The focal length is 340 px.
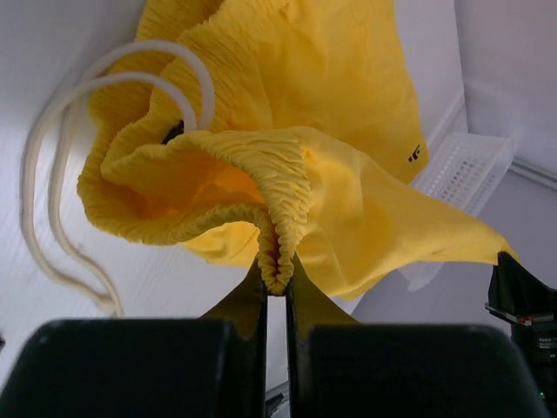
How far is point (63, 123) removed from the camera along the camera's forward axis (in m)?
0.18

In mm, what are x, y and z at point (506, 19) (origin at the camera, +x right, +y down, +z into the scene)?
(267, -221, 392)

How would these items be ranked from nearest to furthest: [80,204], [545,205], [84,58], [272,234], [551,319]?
[272,234] → [84,58] → [80,204] → [551,319] → [545,205]

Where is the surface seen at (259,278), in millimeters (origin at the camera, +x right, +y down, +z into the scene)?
(-6, 21, 105)

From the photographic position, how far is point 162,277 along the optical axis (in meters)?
0.29

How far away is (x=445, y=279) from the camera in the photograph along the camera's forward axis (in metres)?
0.84

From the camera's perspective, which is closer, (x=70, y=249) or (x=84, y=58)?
(x=84, y=58)

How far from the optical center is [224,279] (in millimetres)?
366

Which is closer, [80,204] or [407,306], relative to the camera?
[80,204]

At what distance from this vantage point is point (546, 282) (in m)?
0.74

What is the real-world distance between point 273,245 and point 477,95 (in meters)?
0.64

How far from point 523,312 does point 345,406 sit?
1.756 feet

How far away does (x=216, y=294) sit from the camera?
36.8 cm

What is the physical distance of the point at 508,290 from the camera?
453 millimetres

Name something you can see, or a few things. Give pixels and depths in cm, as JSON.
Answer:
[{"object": "pale drawstring", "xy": [52, 218], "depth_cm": 19.9}]

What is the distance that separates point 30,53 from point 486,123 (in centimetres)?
76.1

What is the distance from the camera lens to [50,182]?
18.9 centimetres

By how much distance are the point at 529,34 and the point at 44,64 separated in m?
0.49
